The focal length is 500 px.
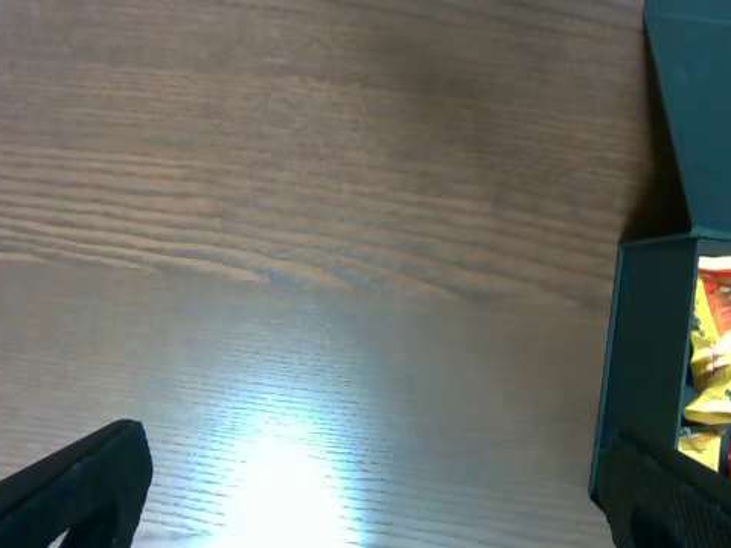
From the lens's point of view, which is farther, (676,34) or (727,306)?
(676,34)

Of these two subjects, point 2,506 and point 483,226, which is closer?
point 2,506

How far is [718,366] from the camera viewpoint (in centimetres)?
30.8

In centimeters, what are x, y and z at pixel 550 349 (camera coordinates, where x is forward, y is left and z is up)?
(34.5, -13.0, -5.3)

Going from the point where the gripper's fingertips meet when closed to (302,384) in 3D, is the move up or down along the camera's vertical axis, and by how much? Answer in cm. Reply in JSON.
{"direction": "down", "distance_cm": 4.3}

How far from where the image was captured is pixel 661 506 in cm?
7.5

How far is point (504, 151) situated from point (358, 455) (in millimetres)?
237

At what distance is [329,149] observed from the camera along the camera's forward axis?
34.7cm

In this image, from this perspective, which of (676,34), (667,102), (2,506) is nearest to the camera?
(2,506)

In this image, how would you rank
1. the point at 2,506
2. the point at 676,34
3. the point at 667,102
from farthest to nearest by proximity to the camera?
the point at 676,34 → the point at 667,102 → the point at 2,506

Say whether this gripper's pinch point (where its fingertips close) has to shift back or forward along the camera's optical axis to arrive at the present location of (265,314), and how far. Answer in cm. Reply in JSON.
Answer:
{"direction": "forward", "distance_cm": 25.2}

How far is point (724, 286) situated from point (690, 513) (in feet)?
1.00

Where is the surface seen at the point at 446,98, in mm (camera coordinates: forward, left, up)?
(346, -57, 123)

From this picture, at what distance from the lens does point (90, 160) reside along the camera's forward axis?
34.9 centimetres

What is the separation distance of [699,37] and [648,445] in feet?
1.20

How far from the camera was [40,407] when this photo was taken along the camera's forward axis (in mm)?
349

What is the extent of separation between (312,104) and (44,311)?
0.24 m

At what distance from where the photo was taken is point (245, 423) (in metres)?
0.35

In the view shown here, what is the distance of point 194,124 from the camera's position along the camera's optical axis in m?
0.35

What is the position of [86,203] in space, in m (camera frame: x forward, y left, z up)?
(0.349, 0.197, 0.050)

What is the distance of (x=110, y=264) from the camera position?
0.35m

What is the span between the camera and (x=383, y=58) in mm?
347

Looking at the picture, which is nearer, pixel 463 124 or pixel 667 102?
pixel 667 102

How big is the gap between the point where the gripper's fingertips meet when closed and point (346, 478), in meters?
0.27

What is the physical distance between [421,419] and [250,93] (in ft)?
0.85

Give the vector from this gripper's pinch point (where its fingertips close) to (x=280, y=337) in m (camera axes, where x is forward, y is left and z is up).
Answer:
(0.252, 0.059, -0.010)

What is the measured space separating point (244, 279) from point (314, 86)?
0.14 m
